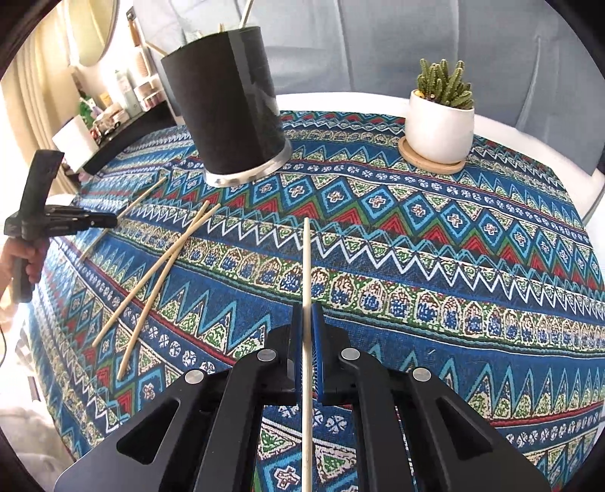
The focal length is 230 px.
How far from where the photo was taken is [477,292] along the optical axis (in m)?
0.13

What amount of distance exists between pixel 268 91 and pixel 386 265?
0.20m

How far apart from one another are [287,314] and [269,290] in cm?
2.2

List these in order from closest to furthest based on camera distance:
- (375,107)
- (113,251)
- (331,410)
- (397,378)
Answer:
(397,378) → (331,410) → (113,251) → (375,107)

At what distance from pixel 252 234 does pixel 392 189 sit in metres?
0.13

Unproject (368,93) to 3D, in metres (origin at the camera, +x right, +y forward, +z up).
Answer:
(0.127, 0.361, 0.305)

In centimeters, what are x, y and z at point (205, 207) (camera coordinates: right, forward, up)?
(-9.9, 22.1, 4.6)

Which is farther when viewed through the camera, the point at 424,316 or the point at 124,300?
the point at 124,300

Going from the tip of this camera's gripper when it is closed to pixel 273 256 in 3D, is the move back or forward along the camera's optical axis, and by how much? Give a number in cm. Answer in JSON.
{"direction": "forward", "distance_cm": 4.4}

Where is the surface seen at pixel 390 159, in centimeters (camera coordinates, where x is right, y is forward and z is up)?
(9.7, 22.9, 10.2)

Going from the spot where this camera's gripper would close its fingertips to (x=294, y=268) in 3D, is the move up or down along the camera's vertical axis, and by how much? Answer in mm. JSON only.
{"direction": "up", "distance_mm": 25}

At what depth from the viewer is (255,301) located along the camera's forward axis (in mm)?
153

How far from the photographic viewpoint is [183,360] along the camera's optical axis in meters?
0.13

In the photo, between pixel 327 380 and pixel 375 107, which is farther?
pixel 375 107

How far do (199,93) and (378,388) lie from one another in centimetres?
24.5

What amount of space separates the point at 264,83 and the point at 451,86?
181 mm

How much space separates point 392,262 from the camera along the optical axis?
153 millimetres

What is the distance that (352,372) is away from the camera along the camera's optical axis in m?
0.07

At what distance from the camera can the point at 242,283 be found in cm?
16.3

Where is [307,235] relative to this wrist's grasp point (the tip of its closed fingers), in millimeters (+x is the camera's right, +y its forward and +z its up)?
(3, 37, 49)

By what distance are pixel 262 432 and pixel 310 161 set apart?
0.25 metres

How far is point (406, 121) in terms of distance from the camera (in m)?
0.21

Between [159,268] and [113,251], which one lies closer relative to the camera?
[159,268]

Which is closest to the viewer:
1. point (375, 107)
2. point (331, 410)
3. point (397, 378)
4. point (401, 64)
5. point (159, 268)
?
point (397, 378)

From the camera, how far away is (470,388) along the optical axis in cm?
9.2

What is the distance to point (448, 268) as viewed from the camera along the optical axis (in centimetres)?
14.2

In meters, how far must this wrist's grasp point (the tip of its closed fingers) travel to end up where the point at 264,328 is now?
0.03
